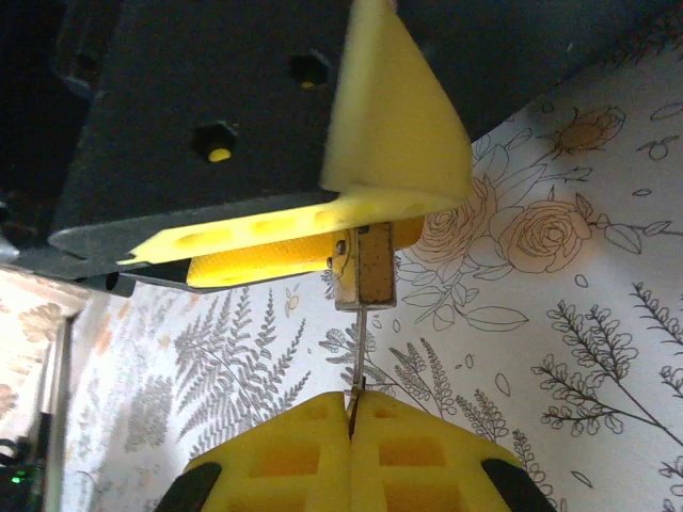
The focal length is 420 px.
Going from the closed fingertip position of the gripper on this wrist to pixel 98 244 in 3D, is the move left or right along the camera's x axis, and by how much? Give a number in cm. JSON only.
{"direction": "left", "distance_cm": 3.6}

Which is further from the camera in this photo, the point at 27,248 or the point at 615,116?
the point at 615,116

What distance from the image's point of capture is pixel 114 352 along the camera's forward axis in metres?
0.388

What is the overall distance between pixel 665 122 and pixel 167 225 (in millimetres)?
138

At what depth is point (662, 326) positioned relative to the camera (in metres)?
0.099

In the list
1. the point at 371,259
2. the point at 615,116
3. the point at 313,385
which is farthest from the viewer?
the point at 313,385

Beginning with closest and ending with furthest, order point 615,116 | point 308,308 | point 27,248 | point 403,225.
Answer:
point 27,248 → point 403,225 → point 615,116 → point 308,308

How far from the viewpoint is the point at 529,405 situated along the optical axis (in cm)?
11.2

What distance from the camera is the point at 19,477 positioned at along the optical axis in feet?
1.197

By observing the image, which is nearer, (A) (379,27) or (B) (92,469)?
(A) (379,27)

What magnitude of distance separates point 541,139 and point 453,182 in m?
0.093

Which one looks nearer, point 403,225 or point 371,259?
point 371,259

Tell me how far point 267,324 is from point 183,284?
12.4 cm

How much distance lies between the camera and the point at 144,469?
0.247 metres

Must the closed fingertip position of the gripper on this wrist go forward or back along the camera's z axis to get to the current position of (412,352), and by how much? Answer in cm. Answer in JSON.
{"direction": "forward", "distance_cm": 5.5}

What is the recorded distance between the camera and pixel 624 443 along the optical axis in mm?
94

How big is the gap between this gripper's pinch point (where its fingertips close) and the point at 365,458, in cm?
3.0

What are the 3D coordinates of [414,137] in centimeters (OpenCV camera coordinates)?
(1.2, -2.0, 6.9)

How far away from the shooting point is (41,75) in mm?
64

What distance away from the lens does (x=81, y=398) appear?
39.6cm

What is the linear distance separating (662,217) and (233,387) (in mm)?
197

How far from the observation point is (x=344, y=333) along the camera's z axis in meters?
0.177

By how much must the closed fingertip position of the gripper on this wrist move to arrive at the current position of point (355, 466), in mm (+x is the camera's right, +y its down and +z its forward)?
(0, -4, -32)

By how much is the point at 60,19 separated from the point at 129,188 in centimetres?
3.5

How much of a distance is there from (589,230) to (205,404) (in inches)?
8.13

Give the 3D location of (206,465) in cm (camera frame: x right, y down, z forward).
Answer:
(-2.1, 3.2, 6.2)

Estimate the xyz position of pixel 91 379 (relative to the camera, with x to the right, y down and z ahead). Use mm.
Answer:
(-247, 120, 402)
